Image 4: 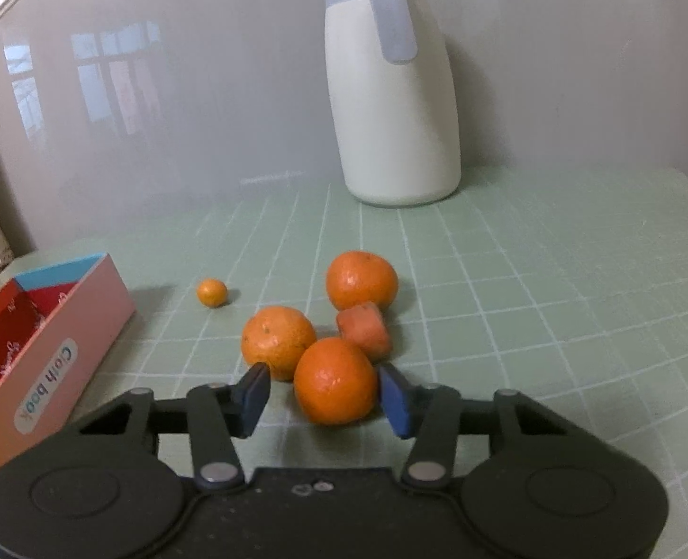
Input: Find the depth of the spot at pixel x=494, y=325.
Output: That's 19.5 cm.
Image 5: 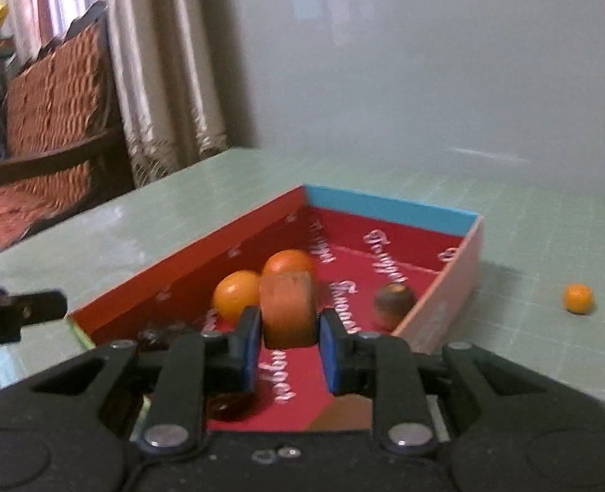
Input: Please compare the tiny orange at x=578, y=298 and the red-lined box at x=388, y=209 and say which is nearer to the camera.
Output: I'd say the tiny orange.
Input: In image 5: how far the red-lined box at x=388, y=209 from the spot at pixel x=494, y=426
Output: About 28.0 cm, straight-line.
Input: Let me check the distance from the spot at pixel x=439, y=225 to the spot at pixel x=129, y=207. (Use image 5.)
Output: Straight line: 42.8 cm.
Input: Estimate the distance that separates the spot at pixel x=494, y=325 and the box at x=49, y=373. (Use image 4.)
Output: The distance is about 28.0 cm.
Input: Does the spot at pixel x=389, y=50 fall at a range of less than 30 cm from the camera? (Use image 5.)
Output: no
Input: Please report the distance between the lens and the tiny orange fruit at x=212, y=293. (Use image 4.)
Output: Somewhere near 24.5 cm.
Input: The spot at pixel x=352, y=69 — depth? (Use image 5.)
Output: Depth: 59.0 cm.
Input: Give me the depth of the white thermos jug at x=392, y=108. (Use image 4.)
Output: That's 28.8 cm.
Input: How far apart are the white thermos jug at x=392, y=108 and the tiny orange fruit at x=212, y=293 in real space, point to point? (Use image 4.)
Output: The distance is about 21.9 cm.
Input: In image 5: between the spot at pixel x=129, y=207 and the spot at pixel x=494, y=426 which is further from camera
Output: Looks like the spot at pixel x=129, y=207.
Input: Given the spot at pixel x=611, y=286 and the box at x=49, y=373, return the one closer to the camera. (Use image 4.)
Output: The box at x=49, y=373 is closer to the camera.
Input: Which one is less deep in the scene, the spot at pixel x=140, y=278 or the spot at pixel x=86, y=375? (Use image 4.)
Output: The spot at pixel x=86, y=375 sits closer.
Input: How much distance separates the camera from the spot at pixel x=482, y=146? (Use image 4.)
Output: Roughly 42.2 cm.
